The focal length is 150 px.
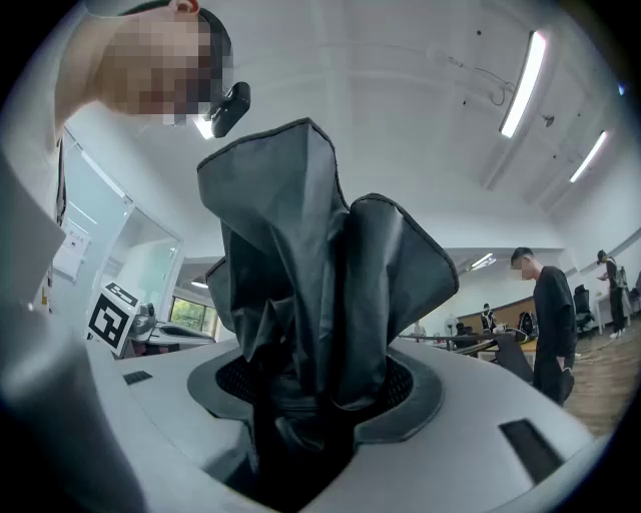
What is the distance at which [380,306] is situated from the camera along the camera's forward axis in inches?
2.57

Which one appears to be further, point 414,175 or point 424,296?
point 414,175

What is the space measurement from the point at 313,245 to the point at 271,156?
4.5 cm

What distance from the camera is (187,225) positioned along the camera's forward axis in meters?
1.994

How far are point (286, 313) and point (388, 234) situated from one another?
62 millimetres

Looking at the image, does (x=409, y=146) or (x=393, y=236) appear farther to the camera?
(x=409, y=146)

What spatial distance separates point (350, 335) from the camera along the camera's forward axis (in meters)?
0.068

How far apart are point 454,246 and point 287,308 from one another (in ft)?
6.987

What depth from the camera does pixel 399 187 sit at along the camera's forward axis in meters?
1.982

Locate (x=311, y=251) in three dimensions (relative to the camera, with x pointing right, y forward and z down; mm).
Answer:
(-4, 68, -2)

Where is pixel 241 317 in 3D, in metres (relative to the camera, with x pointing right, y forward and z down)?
(-0.043, 0.075, 0.034)

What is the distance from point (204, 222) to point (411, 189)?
3.424 metres

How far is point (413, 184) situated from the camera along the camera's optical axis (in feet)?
6.485

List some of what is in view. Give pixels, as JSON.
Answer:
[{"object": "umbrella", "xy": [321, 281]}]

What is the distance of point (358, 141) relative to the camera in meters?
1.789

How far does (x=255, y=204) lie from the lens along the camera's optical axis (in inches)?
2.40

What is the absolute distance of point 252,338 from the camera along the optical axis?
7.3 cm
